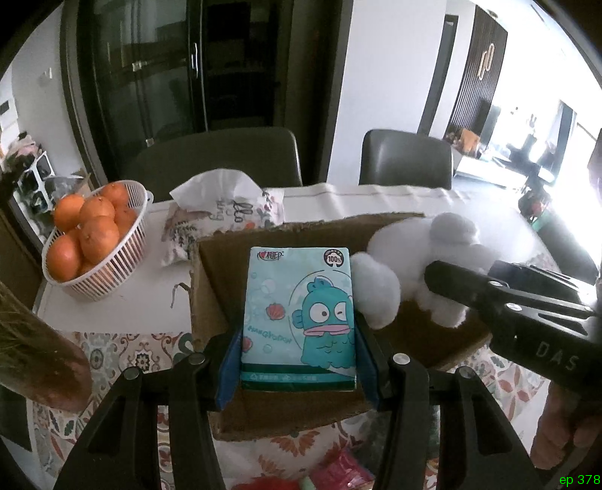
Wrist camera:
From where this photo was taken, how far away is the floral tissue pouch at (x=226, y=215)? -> roughly 32.6 cm
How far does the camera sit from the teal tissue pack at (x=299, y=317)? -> roughly 10.1 cm
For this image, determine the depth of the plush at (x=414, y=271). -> roughly 12.3 cm
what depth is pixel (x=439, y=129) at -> roughly 210.1 cm
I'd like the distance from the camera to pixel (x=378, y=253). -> roughly 13.6 cm
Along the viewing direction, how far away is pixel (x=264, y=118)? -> roughly 126.8 cm
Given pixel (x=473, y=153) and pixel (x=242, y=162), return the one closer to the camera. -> pixel (x=242, y=162)
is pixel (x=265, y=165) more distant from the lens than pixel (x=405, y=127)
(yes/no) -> no
